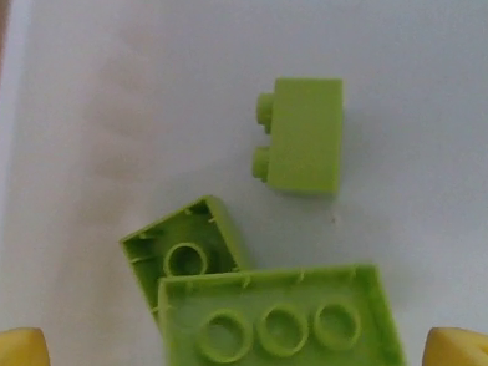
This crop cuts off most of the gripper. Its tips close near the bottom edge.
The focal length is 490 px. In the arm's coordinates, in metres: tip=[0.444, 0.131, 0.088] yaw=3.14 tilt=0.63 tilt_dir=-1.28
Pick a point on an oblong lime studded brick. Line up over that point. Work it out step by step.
Oblong lime studded brick: pixel (278, 334)
Spot straight below the gripper: (257, 330)
Offset right in the picture ~ 0.005 m
Offset up in the picture ~ -0.001 m
Picture right, in the arm's axes = (cos(yaw), sin(yaw)) = (cos(3.14), sin(3.14)) = (-1.000, 0.002)
Picture up, in the arm's axes = (-sin(yaw), cos(yaw)) = (-0.002, -1.000)
Move = offset right * picture right + offset up * picture up = 0.005 * (-1.000, 0.002) + (-0.001) * (-0.002, -1.000) = (-0.005, 0.001) m
New position = tip + move = (0.444, 0.131) + (-0.005, 0.001) = (0.439, 0.132) m
Distance to move = sqrt((-0.005)**2 + 0.001**2) = 0.005 m
Already lined up (within 0.02 m)? 0.005 < 0.02, so yes
